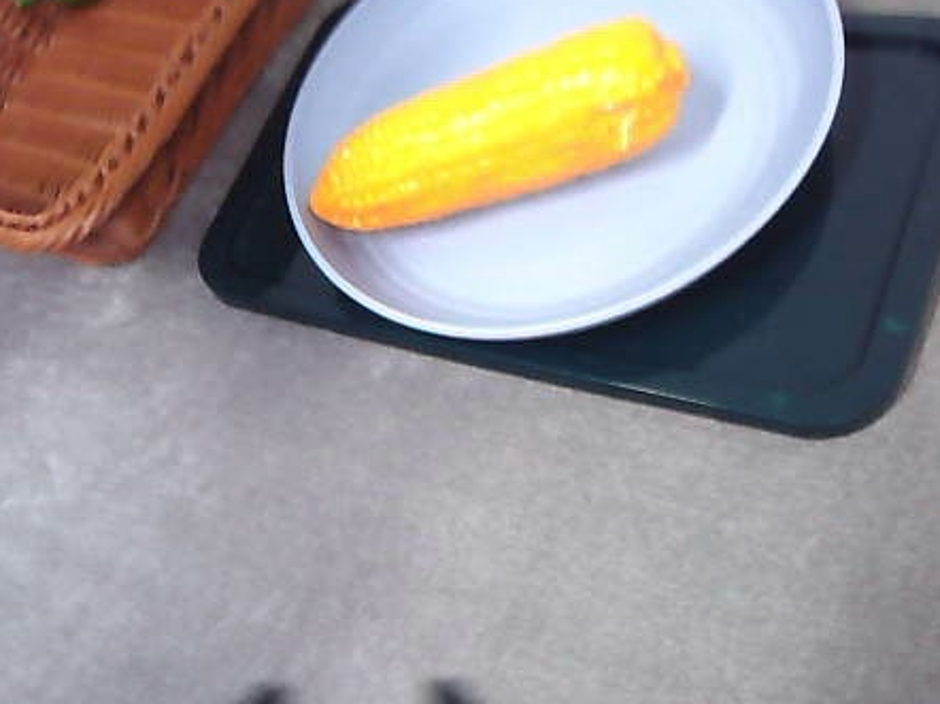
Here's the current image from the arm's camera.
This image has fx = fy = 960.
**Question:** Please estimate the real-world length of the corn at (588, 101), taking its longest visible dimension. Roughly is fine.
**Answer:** 5 in.

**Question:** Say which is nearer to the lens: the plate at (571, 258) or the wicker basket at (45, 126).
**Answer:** The plate.

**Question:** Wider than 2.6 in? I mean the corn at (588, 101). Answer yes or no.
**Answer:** No.

